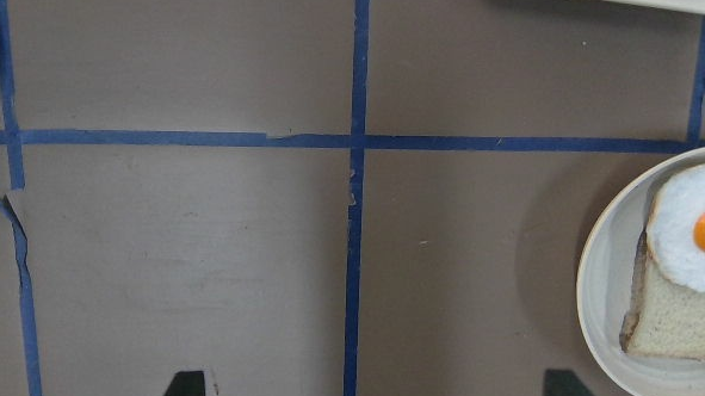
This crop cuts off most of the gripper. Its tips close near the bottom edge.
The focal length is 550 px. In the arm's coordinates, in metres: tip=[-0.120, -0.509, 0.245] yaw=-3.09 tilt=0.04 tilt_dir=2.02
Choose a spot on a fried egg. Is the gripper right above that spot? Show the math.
Fried egg: pixel (676, 220)
Where the gripper would land: (340, 214)
Gap right in the picture ≈ 0.230 m
Gap up in the picture ≈ -0.005 m
Picture right, in the arm's axes = (cos(yaw), sin(yaw)) = (cos(-3.09), sin(-3.09)) = (-0.999, -0.052)
Picture up, in the arm's axes = (-sin(yaw), cos(yaw)) = (0.052, -0.999)
Move = gap right × picture right + gap up × picture up = 0.230 × (-0.999, -0.052) + (-0.005) × (0.052, -0.999) = (-0.230, -0.007) m
New position = tip + move = (-0.120, -0.509) + (-0.230, -0.007) = (-0.350, -0.516) m
Distance to move = √((-0.230)² + (-0.007)²) = 0.230 m
Lined up (within 0.02 m)? 0.230 ≥ 0.02, so no
